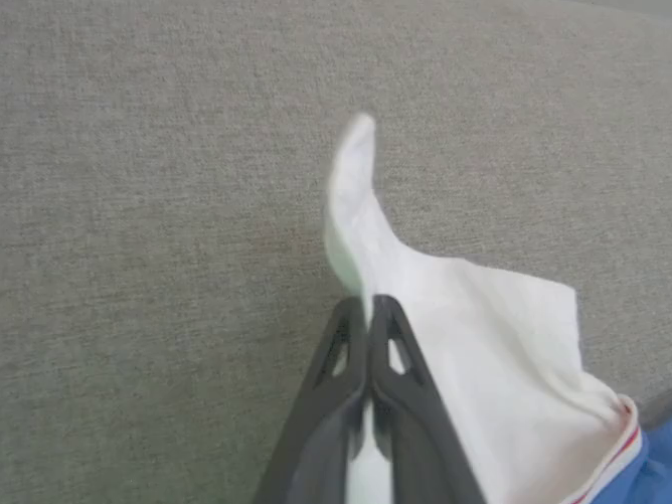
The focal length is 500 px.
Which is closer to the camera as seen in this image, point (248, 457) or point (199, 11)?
point (248, 457)

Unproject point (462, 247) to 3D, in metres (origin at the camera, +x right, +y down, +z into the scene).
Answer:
(0.046, -0.002, 0.179)

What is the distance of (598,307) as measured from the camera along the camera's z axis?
0.19 meters

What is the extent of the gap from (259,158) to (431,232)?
0.07 metres

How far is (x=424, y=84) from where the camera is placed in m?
0.20

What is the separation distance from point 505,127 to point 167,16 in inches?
5.45

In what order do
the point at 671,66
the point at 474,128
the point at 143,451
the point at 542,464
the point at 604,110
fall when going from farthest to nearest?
the point at 671,66
the point at 604,110
the point at 474,128
the point at 542,464
the point at 143,451

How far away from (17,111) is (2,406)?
0.08 metres

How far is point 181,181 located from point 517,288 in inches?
4.48

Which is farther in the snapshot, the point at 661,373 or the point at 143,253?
the point at 661,373

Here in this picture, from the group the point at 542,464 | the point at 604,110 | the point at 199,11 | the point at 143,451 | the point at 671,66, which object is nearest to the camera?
the point at 143,451

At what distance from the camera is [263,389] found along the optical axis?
0.14m

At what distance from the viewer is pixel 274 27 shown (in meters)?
0.19

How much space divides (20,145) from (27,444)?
8.0cm

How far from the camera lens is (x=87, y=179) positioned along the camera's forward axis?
141 mm

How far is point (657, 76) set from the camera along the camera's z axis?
27.6 centimetres

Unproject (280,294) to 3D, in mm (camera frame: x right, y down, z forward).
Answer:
(-17, 13, 148)

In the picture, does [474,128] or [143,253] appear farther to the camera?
[474,128]

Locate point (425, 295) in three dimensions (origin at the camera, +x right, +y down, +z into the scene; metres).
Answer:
(0.029, 0.014, 0.157)

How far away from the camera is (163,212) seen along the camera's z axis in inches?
5.72

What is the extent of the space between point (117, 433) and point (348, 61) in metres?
0.15

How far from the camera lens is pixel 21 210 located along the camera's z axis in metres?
0.13

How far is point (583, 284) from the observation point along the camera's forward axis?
19.5cm
